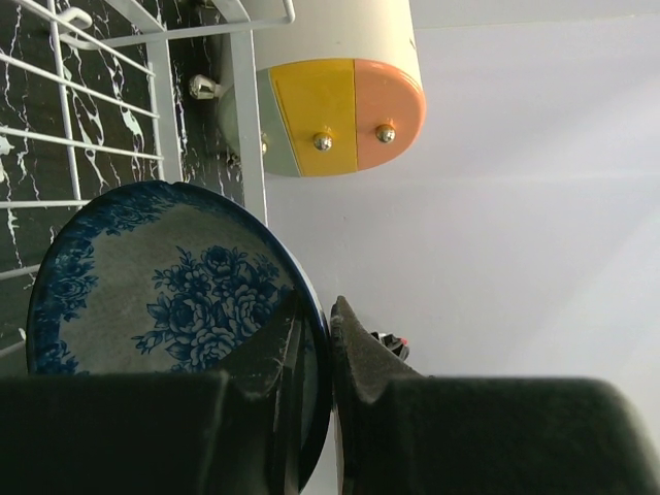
Of the spot at pixel x=27, y=268 and the white bowl located at x=170, y=279, the shallower in depth is the white bowl located at x=170, y=279.
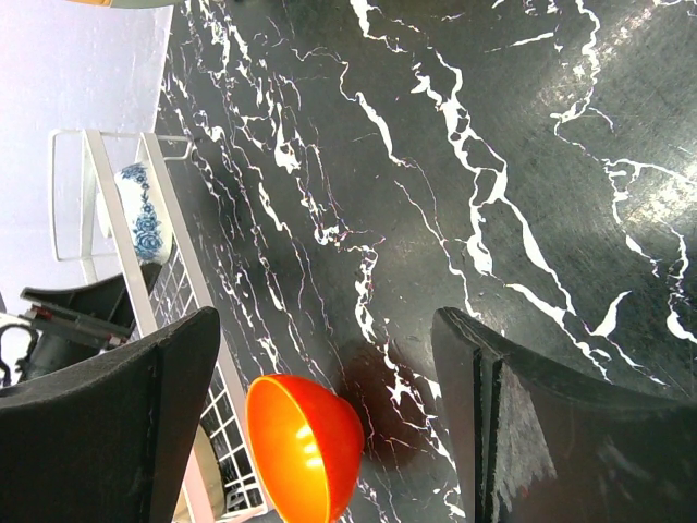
Of the rack located at x=199, y=281 and the spot at pixel x=547, y=402, the shallower in depth is the spot at pixel x=547, y=402.
